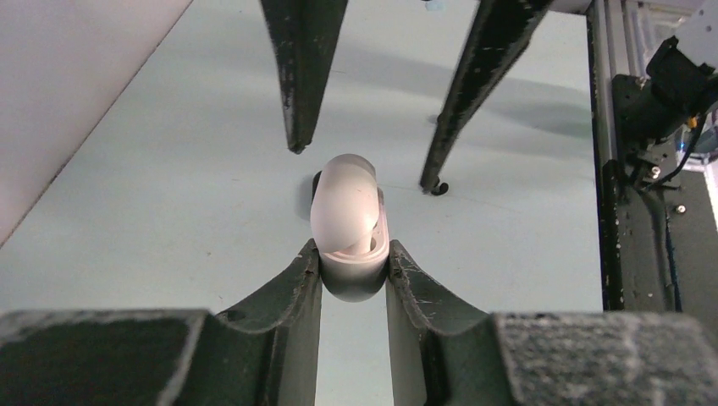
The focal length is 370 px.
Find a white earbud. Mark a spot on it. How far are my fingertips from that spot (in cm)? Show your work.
Where the fingertips would meet: at (357, 250), depth ≈ 14.9 cm
White earbud: at (347, 219), depth ≈ 12.0 cm
Ahead = object depth − fingertip depth = 12.0 − 14.9 = -2.9 cm
Right of the fingertips ≈ -0.3 cm
Down from the fingertips ≈ -1.4 cm
Distance = √(ahead² + right² + down²) = √((-2.9)² + (-0.3)² + (-1.4)²) = 3.2 cm
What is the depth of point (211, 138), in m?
0.515
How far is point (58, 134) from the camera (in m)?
0.481
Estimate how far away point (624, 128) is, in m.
0.503
